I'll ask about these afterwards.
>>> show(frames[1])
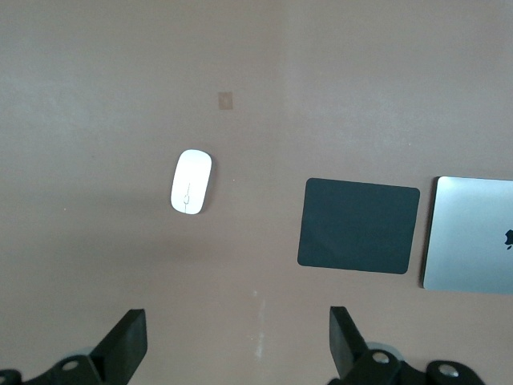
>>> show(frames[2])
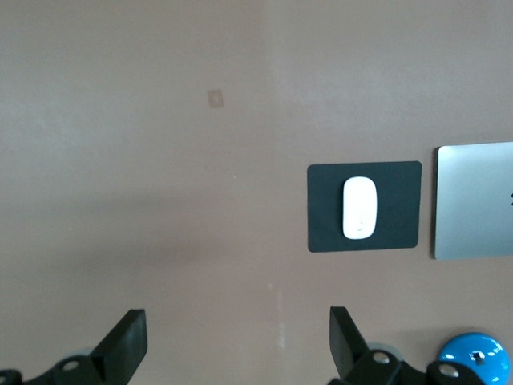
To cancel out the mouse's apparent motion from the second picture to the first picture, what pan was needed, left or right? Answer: left
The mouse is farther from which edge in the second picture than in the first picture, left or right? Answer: left
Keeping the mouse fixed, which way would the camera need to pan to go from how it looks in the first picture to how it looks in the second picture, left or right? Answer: left
